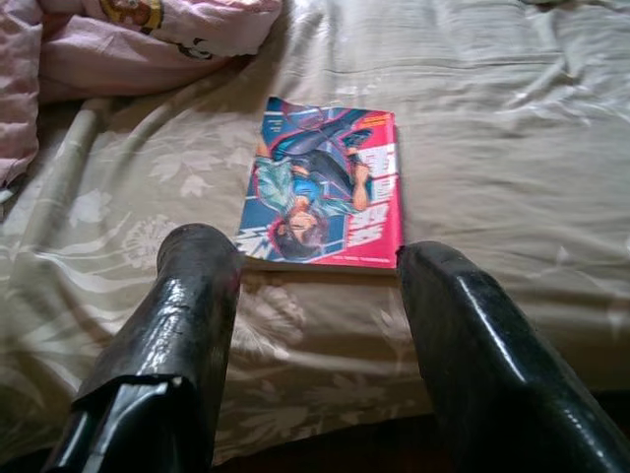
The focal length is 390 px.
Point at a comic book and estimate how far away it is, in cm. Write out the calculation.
Position in the image: (322, 207)
Edge pixels: (250, 181), (399, 200)
Size in pixels = √((399 - 250)² + (200 - 181)²) = 150 px
True size ≈ 15.0 cm
Depth = focal length · true size / size in pixels = 390 · 15.0 / 150 = 39.0 cm
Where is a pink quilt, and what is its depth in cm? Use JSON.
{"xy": [66, 49], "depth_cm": 42.6}
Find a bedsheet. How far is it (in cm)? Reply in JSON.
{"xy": [506, 93], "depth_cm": 49.3}
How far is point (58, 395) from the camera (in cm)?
31.5
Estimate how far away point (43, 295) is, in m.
0.330
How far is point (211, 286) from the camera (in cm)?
7.3
